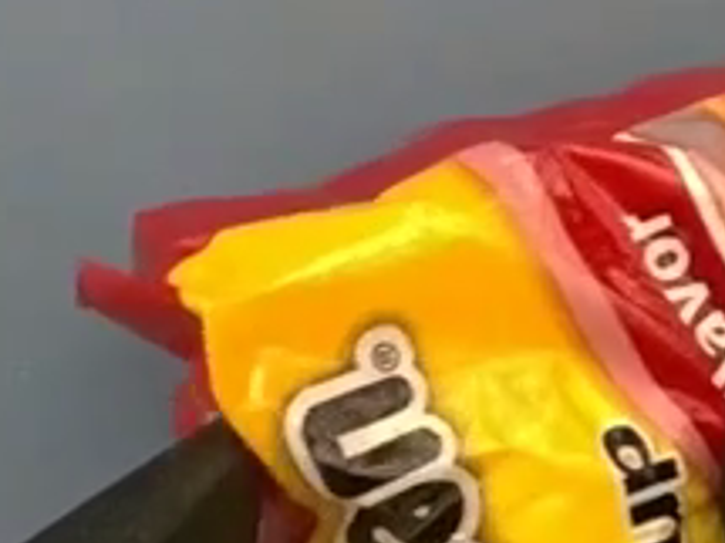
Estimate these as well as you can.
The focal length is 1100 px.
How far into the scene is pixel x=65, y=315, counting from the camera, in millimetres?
129 millimetres.
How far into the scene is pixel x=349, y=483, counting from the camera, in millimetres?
92 millimetres.
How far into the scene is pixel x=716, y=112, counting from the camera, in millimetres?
108 millimetres.
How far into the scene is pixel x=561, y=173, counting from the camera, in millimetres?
100 millimetres.
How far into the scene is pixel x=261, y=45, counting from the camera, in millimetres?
135 millimetres.
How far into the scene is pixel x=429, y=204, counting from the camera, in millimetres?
96 millimetres.
